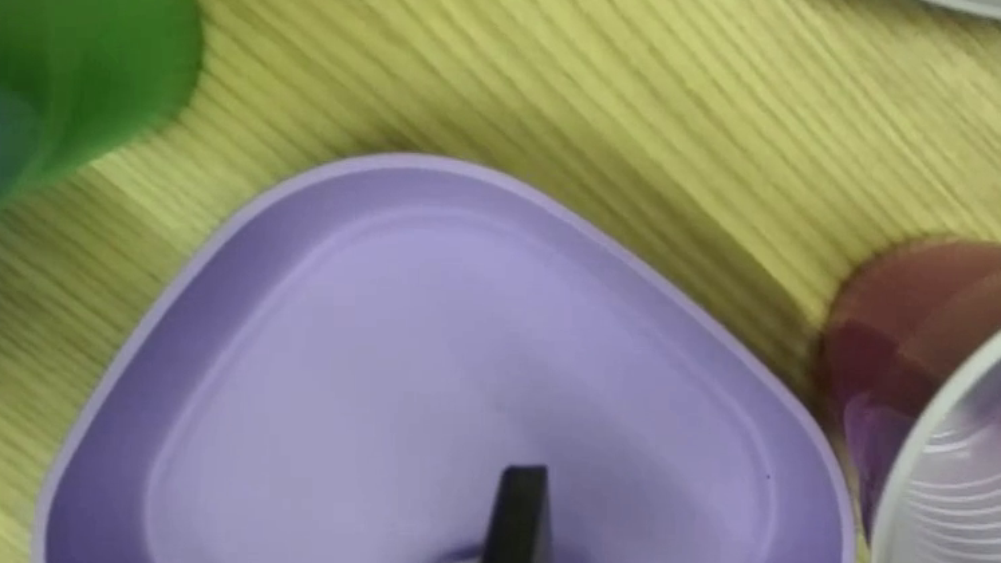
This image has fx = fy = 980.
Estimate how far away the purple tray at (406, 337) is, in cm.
23.4
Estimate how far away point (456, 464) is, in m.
0.266
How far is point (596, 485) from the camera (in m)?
0.268
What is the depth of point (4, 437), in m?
0.266
